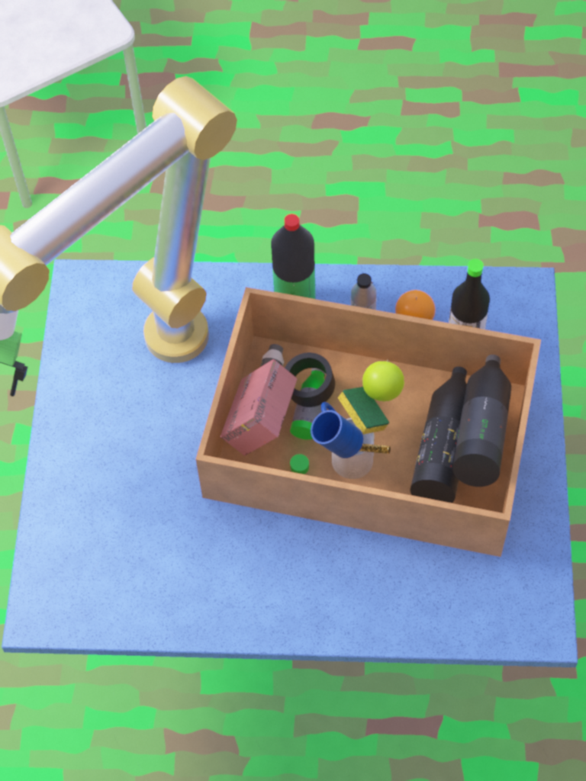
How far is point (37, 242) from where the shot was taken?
2585 millimetres

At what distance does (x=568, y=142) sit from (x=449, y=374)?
145.1cm

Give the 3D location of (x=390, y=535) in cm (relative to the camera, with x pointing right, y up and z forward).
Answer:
(19.1, -28.3, 296.9)

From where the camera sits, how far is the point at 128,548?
296.8 cm

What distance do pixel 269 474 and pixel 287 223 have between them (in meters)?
0.497

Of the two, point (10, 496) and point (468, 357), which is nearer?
point (468, 357)

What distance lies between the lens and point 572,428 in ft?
12.738

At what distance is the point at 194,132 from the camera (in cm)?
265.1

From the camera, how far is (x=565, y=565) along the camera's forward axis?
9.610 ft

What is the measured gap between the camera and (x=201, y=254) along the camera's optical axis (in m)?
4.176

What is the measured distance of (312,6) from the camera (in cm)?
461.9

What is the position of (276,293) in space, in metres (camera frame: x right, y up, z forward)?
(-0.033, 0.196, 3.052)

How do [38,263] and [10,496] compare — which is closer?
[38,263]

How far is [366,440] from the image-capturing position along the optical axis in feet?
9.934

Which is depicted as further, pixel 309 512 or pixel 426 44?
pixel 426 44

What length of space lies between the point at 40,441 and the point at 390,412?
2.350 feet

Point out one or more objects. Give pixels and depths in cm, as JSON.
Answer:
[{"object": "bottle", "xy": [440, 441], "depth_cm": 291.3}, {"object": "mug", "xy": [336, 432], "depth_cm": 294.4}]

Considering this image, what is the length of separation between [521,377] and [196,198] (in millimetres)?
779
